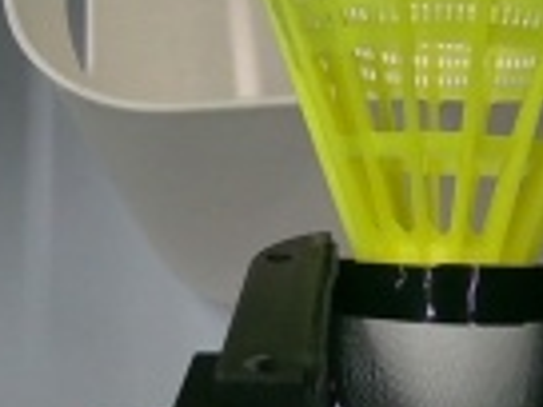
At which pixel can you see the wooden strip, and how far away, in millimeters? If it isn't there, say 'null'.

null

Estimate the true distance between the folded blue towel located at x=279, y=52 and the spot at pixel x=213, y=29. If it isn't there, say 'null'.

null

